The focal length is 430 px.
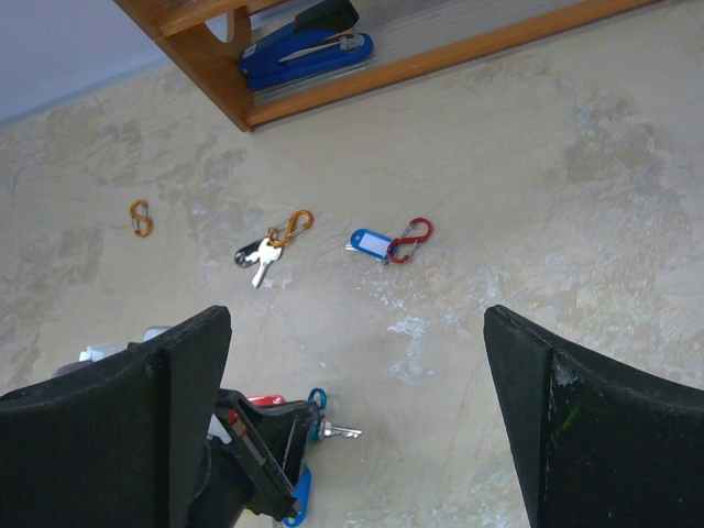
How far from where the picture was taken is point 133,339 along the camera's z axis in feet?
1.57

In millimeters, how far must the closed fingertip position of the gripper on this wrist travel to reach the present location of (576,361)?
74

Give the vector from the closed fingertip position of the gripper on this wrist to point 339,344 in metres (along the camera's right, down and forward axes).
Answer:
(-0.018, 0.054, 0.255)

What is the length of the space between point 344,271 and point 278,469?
0.19 metres

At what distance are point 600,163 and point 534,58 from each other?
0.13 m

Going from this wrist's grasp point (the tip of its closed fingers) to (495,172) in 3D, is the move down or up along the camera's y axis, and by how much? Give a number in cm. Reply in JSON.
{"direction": "up", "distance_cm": 10.8}

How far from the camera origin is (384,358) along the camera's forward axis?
0.39 meters

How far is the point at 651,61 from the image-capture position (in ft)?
1.28

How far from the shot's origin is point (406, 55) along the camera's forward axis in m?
0.47

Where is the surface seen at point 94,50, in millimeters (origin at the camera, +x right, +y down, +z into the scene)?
(-372, -308, 598)

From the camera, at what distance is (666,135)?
368 millimetres

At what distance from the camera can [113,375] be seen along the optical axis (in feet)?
0.28

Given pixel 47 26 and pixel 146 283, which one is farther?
pixel 47 26

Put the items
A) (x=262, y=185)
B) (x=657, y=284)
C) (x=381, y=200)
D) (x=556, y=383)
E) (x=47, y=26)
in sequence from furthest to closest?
(x=47, y=26) → (x=262, y=185) → (x=381, y=200) → (x=657, y=284) → (x=556, y=383)

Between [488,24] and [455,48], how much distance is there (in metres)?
0.06

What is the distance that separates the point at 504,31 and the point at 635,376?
0.43 metres

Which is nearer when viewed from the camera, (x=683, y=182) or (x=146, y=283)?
(x=683, y=182)

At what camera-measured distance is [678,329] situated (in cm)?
32.6

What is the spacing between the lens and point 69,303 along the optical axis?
0.52m

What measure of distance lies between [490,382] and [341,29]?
1.240ft

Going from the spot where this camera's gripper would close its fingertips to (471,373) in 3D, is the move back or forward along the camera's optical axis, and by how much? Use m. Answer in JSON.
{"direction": "forward", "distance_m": 0.213}

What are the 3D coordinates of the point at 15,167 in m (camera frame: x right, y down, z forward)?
(-0.504, -0.150, 0.626)

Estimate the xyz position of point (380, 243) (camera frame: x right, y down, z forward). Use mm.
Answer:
(20, -25, 415)

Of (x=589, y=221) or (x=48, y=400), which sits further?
(x=589, y=221)

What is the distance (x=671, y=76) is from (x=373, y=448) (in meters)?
0.42

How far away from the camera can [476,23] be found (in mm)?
454

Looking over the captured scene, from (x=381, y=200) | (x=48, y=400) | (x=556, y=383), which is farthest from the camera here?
(x=381, y=200)
